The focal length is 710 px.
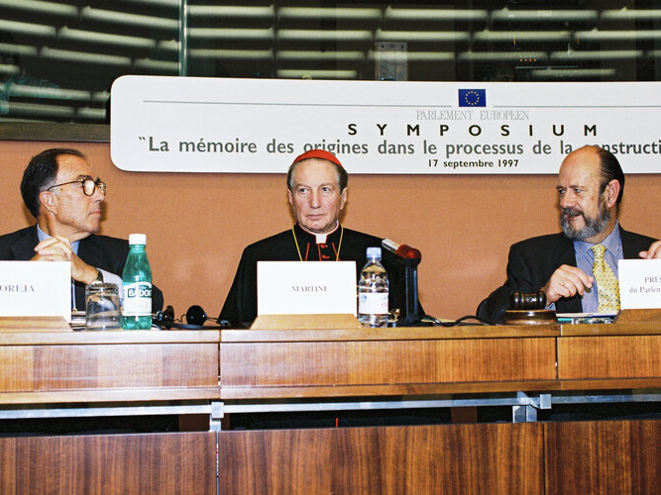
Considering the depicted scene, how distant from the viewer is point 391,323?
194 centimetres

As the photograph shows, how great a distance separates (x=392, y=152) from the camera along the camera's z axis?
10.5 feet

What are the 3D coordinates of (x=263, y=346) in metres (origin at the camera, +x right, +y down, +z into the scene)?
(-0.16, 0.23, 1.63)

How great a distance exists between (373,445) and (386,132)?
1869 mm

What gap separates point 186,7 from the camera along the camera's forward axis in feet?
10.9

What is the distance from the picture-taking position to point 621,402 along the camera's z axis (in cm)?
174

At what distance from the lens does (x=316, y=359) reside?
164 centimetres

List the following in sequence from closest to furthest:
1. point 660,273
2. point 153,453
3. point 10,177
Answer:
point 153,453 → point 660,273 → point 10,177

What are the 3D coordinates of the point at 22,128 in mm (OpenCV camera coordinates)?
(-1339, -519, 3064)

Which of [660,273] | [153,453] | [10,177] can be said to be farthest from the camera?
[10,177]

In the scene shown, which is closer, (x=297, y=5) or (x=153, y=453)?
(x=153, y=453)

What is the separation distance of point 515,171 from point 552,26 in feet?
2.75

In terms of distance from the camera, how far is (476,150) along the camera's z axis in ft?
10.6

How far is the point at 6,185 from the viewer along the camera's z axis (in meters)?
3.06

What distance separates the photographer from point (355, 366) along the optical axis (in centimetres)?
165

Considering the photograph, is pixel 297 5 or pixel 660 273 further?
pixel 297 5

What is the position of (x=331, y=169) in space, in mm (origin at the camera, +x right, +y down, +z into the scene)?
(4, -305, 2778)

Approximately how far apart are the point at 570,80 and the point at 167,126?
1.88 meters

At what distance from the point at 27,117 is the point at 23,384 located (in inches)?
74.9

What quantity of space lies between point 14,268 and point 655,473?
1.56 meters

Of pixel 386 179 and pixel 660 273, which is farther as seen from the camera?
pixel 386 179

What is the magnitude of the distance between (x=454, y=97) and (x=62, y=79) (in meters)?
1.77

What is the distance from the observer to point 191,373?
5.25 feet
